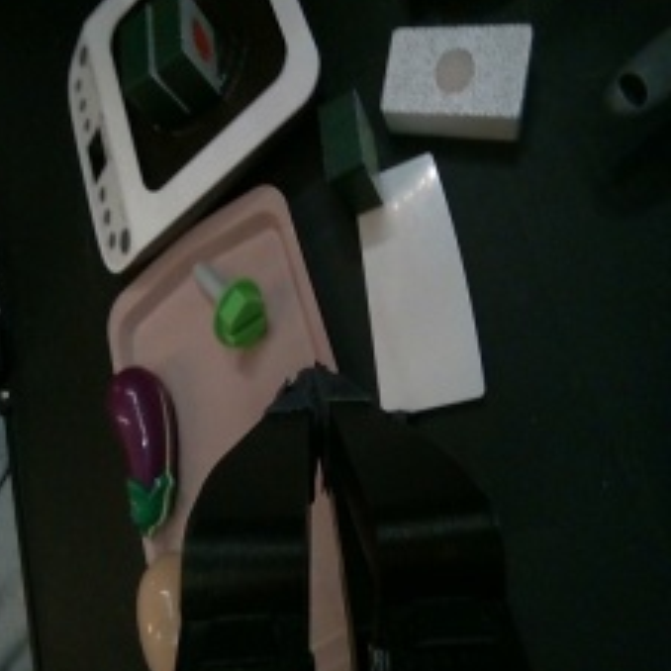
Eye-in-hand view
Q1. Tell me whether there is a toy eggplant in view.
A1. Yes, a purple toy eggplant is in view.

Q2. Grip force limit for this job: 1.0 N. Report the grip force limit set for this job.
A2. 1.0 N

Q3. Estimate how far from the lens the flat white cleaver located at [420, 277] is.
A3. Approximately 10.1 inches

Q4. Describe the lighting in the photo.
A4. Dim and dark

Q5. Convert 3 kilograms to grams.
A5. 3 kilograms is 3000 grams.

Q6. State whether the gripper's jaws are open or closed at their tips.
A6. The gripper's jaws look closed at their tips.

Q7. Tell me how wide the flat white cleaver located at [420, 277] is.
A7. Approximately 2.0 inches

